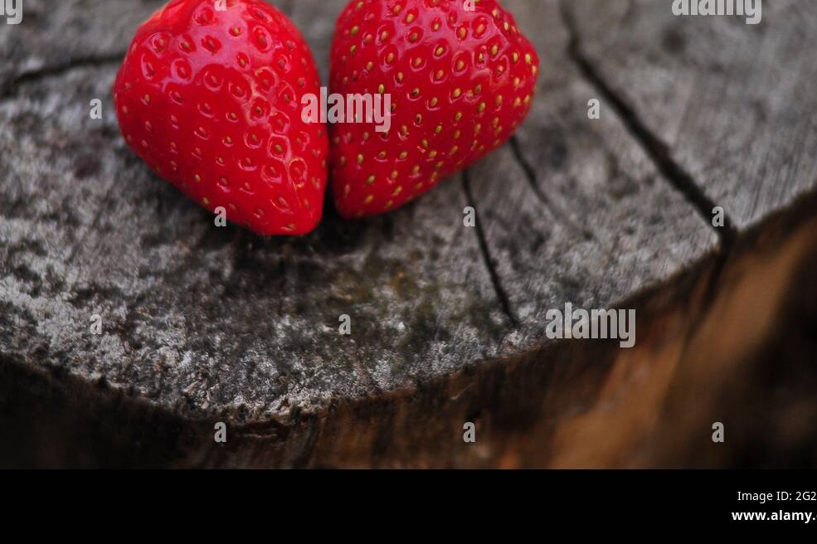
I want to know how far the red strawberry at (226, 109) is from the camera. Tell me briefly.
Looks like 7.4 inches.
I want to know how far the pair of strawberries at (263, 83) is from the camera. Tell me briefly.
Looks like 7.4 inches.
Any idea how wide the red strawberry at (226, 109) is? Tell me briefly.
1.1 inches
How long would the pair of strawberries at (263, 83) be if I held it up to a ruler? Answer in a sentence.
I'd say 2.3 inches.
